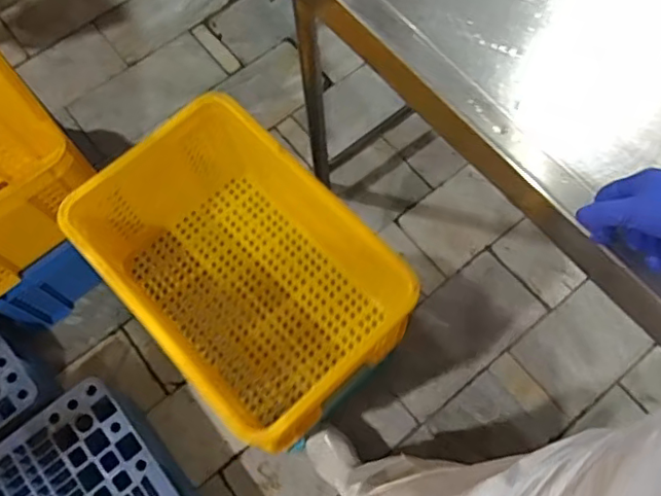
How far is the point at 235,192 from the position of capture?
126.0cm

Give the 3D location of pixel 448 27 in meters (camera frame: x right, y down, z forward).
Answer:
(0.135, -0.251, 0.699)

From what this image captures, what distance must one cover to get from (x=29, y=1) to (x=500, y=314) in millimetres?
1508

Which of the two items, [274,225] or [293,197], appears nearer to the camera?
[293,197]

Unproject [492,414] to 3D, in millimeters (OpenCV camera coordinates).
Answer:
(350, 358, 1329)

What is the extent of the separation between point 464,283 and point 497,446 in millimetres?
361

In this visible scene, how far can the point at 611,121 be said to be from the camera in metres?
0.658

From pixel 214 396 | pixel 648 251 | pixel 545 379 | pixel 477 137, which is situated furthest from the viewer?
pixel 545 379

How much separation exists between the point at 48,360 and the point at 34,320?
0.099 meters

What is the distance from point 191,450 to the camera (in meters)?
1.308

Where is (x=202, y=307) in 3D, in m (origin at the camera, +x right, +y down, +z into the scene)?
(-0.244, 0.112, 1.174)

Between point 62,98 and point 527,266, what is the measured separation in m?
1.296

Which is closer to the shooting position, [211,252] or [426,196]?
[211,252]

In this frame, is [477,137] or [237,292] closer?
[477,137]

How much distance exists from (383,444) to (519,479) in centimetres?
73.5

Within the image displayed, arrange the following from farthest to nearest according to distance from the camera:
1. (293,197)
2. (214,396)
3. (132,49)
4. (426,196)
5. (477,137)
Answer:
(132,49) > (426,196) > (293,197) > (214,396) > (477,137)

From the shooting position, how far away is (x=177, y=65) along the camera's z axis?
158.9 centimetres

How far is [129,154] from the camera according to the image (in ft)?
3.437

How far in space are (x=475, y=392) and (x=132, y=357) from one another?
0.773 metres

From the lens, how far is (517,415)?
1328 mm

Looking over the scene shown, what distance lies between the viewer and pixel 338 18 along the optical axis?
696mm

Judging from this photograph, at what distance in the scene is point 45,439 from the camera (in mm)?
1205

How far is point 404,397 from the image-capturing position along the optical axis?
52.83 inches
